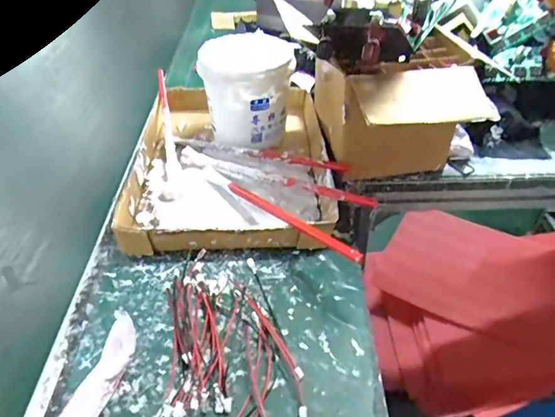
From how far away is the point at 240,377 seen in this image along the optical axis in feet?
1.222

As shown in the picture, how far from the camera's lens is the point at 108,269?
0.464 metres

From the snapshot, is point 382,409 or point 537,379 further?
point 537,379

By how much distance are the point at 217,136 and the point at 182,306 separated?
28.4 cm

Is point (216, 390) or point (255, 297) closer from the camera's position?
point (216, 390)

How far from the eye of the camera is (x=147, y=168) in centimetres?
58.5

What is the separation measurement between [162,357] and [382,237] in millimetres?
976

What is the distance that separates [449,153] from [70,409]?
499 mm

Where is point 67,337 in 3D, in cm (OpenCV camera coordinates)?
(-19.1, 11.8, 40.7)

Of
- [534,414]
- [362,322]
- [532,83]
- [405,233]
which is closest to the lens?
[362,322]

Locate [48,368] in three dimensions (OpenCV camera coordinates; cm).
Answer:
(-19.7, 13.8, 38.3)

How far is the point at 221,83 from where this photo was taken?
1.795 ft

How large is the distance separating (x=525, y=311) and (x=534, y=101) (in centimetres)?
46.7

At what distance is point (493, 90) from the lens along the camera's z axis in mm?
649

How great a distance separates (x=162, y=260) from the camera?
0.472 meters

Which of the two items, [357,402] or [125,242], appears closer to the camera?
[357,402]

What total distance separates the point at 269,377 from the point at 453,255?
0.769 m

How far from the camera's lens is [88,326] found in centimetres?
41.3

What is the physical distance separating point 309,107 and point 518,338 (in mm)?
596

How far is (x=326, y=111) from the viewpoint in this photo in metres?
0.574

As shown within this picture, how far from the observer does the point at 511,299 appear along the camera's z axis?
0.910m

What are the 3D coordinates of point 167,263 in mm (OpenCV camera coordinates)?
(-115, 58, 468)

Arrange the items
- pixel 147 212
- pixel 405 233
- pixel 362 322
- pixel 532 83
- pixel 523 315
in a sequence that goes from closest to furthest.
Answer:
1. pixel 362 322
2. pixel 147 212
3. pixel 532 83
4. pixel 523 315
5. pixel 405 233
